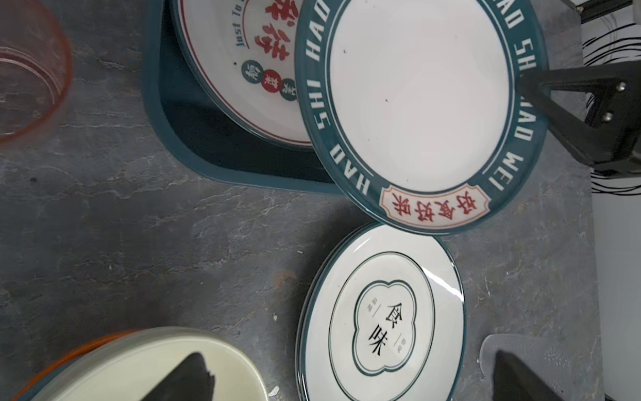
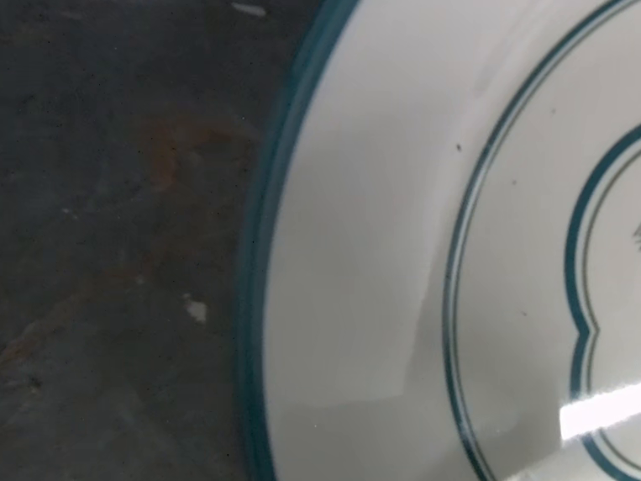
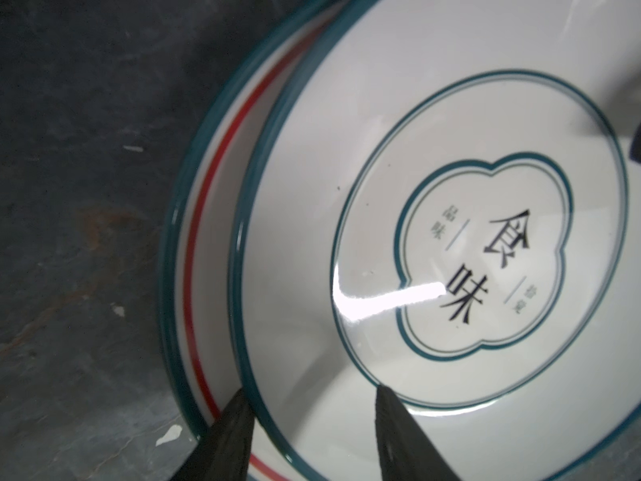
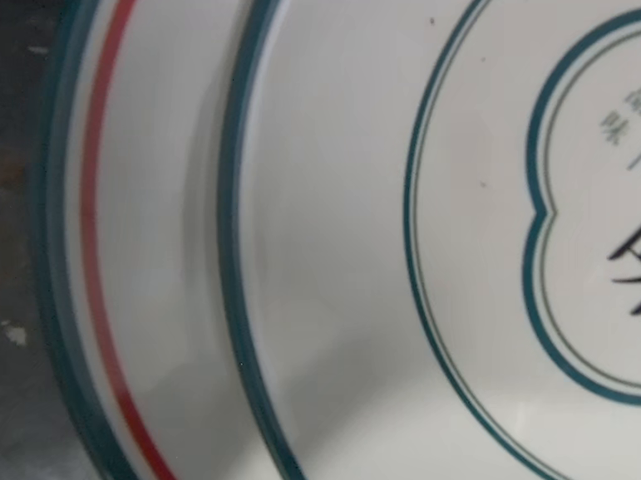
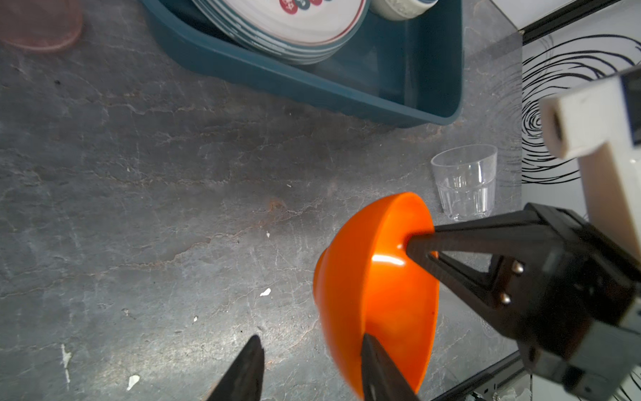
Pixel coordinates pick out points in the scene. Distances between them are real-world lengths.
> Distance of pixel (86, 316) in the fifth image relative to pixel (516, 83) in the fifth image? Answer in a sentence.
In the real scene, pixel (516, 83) in the fifth image and pixel (86, 316) in the fifth image are separated by 32.9 inches, point to point.
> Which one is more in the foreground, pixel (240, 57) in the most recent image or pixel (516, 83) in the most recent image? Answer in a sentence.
Pixel (240, 57) in the most recent image and pixel (516, 83) in the most recent image differ in depth, and the closer of them is pixel (240, 57) in the most recent image.
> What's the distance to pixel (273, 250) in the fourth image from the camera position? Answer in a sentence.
Relative to the camera, pixel (273, 250) in the fourth image sits at a depth of 4.5 inches.
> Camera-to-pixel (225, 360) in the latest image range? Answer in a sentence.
The depth of pixel (225, 360) in the latest image is 8.3 inches.
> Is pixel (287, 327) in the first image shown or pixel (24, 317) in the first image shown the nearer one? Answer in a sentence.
Weighing pixel (287, 327) in the first image shown against pixel (24, 317) in the first image shown for camera distance, the nearer is pixel (24, 317) in the first image shown.
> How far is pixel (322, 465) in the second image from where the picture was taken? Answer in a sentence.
In camera coordinates, pixel (322, 465) in the second image has a depth of 3.8 inches.
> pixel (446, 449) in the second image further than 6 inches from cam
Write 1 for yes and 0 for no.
0
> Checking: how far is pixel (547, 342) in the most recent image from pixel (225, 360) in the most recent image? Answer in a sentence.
The distance from pixel (547, 342) in the most recent image to pixel (225, 360) in the most recent image is 9.2 inches.
